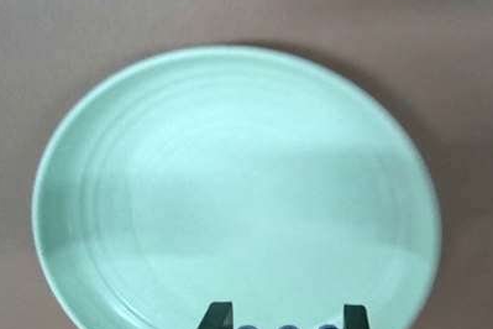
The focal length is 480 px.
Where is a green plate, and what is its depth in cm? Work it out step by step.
Position in the image: (218, 173)
Edge pixels: (34, 202), (437, 213)
Apparent span = sqrt((437 - 34)^2 + (213 - 202)^2) = 403 px
Physical span ≈ 19.6 cm
Depth = focal length * physical span / apparent span = 480 * 19.6 / 403 = 23.3 cm
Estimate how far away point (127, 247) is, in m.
0.26
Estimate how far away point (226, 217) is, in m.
0.25
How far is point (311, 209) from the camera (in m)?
0.25
